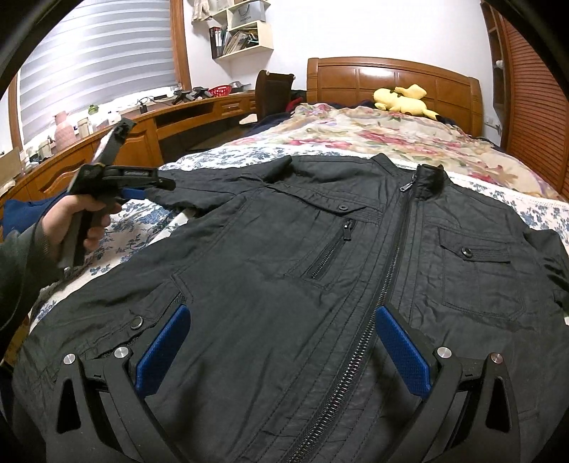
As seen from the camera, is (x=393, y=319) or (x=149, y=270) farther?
(x=149, y=270)

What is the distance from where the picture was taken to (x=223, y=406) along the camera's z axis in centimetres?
12.4

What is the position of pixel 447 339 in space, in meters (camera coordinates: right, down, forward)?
(0.148, 0.088, 0.148)

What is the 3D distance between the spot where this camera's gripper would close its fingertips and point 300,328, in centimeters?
6.5

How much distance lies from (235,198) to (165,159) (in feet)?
3.493

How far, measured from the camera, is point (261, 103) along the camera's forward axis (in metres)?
1.092

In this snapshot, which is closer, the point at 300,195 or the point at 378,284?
the point at 378,284

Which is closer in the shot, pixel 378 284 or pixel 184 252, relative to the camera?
pixel 378 284

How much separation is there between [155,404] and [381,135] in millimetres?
1093

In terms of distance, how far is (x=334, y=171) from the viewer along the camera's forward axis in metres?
0.404

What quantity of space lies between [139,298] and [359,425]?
0.809 ft

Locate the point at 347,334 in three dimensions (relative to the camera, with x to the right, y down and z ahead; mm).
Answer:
(53, 78, 173)

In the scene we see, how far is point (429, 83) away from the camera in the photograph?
3.303ft

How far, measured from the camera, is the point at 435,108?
1071 mm

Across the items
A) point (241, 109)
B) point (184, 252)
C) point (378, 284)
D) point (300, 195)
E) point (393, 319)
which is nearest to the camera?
point (393, 319)

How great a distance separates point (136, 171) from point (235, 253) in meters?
0.187

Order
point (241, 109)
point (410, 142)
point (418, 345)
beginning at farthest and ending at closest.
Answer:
1. point (241, 109)
2. point (410, 142)
3. point (418, 345)

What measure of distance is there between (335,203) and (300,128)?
0.850m

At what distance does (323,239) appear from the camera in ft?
0.919

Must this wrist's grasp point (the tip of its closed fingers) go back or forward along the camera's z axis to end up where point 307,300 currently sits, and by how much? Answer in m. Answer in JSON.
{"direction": "forward", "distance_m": 0.079}

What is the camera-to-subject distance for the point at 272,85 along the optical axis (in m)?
1.081

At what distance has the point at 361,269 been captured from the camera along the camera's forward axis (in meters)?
0.237

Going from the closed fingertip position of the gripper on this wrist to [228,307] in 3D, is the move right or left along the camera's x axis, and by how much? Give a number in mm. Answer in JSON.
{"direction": "left", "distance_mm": 57}

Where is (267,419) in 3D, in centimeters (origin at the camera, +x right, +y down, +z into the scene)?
(-1.3, 12.2, 11.7)

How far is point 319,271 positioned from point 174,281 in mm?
168

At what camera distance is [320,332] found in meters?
0.177

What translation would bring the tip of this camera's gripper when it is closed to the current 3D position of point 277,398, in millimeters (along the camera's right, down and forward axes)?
(-7, 75, 1)
